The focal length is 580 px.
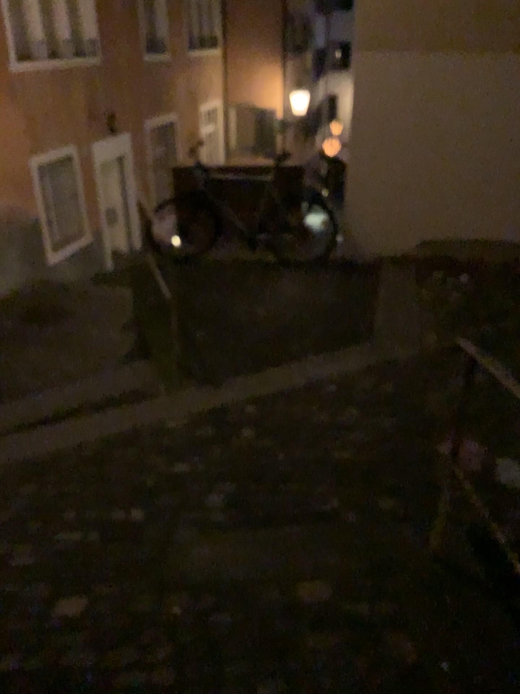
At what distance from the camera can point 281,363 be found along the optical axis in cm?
384

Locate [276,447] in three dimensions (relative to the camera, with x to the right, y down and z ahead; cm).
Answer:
(9, 53, 288)

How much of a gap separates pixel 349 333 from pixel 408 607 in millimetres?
2599

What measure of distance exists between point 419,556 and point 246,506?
2.38ft

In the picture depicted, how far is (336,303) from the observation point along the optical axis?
190 inches

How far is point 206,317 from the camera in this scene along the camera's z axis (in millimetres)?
4695

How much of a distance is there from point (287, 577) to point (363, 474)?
0.84 metres

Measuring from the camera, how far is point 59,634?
1719 mm

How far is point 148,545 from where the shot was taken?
2.16 metres

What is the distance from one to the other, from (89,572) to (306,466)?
3.55 ft

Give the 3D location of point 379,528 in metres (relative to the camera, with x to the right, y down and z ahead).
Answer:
(0.45, 0.71, 2.19)

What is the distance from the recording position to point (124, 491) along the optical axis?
256cm

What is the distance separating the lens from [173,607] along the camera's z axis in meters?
1.82

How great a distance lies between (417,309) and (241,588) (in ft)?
10.0

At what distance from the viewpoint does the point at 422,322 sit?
4223mm

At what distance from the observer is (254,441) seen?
2.94 meters

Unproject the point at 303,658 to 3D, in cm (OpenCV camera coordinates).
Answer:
(12, 87, 159)

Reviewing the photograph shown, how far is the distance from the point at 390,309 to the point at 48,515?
297 centimetres
